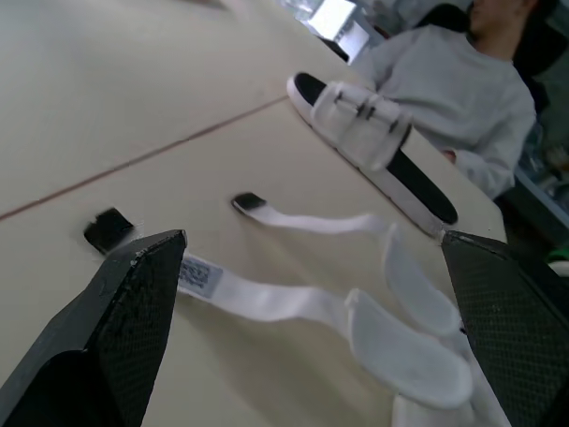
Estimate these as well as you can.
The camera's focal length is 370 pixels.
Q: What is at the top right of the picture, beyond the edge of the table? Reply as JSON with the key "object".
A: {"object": "a person in a light long-sleeved top"}
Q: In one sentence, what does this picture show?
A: Two dark gripper fingers reach over a pale tabletop where white strips with black ends lie, with a black-and-white object farther back and a seated person in a light top behind the table.
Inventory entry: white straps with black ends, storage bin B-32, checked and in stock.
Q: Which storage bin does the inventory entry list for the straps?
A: Bin B-32
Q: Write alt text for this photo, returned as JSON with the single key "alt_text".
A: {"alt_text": "View between two black gripper fingers of white straps with black tips on a pale table, with a person sitting in the background."}
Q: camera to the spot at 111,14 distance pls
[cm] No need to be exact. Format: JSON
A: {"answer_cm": 30}
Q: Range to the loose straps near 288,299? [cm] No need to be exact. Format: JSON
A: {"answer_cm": 19}
